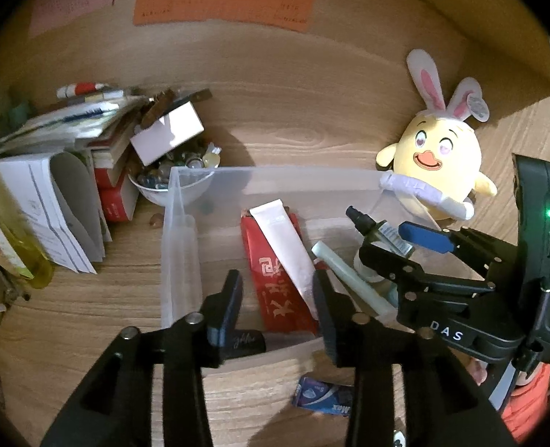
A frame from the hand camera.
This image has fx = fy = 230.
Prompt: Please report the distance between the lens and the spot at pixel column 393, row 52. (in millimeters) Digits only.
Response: 225

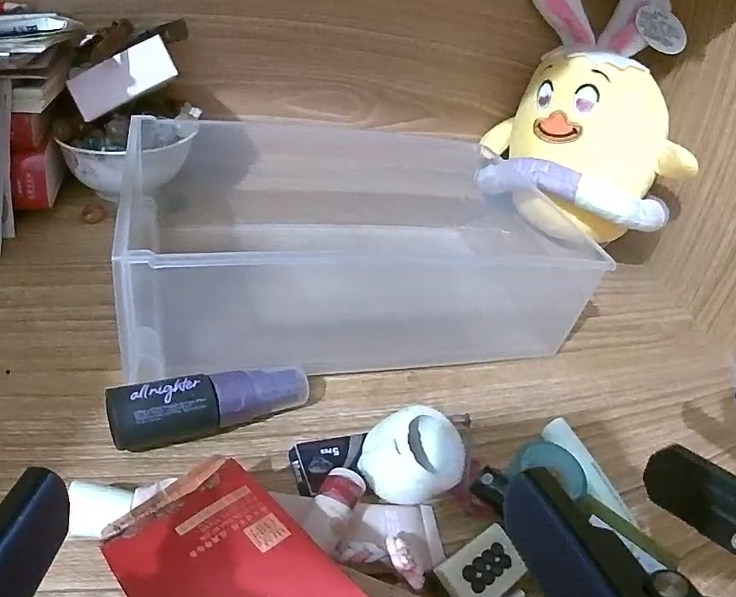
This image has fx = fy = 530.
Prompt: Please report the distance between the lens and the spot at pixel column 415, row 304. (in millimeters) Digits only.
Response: 244

